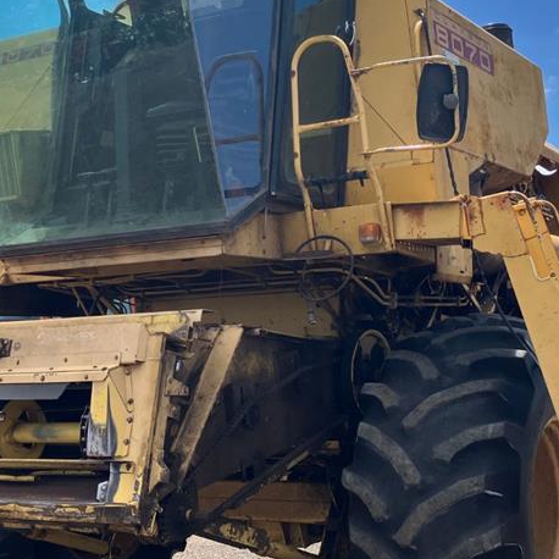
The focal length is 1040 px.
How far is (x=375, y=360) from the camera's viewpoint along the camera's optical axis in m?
4.96

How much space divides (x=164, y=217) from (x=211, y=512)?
126 cm

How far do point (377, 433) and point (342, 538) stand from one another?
3.21 feet

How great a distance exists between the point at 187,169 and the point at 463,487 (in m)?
1.72

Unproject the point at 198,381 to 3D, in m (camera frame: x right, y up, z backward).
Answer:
(-0.29, -0.37, -3.80)

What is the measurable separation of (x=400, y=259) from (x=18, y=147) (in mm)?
1869

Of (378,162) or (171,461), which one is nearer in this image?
(171,461)

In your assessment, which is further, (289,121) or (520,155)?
(520,155)

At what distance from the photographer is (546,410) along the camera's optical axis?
434 centimetres

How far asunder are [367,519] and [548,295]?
111 cm

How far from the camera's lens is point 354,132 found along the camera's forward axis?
5.26m

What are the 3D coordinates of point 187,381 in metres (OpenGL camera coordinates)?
(-0.33, -0.36, -3.74)

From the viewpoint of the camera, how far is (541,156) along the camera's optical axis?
740 cm

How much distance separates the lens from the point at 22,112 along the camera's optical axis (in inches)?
189

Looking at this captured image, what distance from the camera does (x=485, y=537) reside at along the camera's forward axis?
3.76 m

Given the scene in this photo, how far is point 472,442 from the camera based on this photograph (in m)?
3.85

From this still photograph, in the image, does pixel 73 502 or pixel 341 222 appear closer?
pixel 73 502

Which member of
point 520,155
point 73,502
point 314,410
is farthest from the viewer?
point 520,155

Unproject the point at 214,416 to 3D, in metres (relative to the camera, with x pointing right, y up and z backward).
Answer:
(-0.24, -0.51, -3.86)

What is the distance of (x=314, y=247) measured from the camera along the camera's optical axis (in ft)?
15.2

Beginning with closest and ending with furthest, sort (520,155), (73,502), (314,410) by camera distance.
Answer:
(73,502) < (314,410) < (520,155)

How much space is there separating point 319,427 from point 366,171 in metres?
1.19

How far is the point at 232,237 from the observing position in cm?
439
